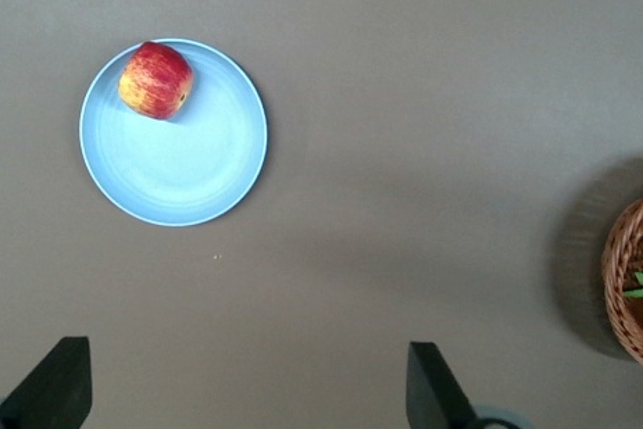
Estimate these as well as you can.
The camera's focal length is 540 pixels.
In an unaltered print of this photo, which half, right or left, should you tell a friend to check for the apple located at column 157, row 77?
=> left
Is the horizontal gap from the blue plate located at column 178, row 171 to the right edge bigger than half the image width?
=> yes
